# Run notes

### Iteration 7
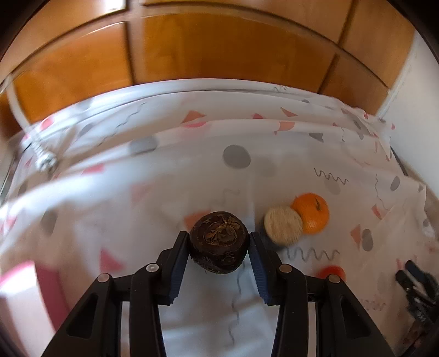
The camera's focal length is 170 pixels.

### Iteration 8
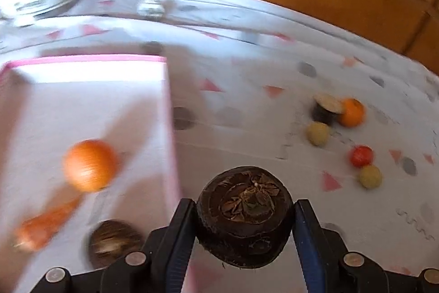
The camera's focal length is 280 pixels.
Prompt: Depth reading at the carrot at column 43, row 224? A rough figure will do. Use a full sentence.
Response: The carrot at column 43, row 224 sits 147 millimeters from the camera.

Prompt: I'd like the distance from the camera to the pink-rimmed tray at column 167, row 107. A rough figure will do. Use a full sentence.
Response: Looking through the camera, the pink-rimmed tray at column 167, row 107 is about 234 millimeters away.

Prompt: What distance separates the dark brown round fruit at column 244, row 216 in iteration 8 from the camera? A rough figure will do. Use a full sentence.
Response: Relative to the camera, the dark brown round fruit at column 244, row 216 in iteration 8 sits at a depth of 106 millimeters.

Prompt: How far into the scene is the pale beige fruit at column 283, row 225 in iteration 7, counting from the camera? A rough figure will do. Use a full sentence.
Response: The pale beige fruit at column 283, row 225 in iteration 7 sits 124 millimeters from the camera.

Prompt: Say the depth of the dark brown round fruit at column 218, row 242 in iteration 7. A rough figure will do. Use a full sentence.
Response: From where the picture was taken, the dark brown round fruit at column 218, row 242 in iteration 7 is about 104 millimeters away.

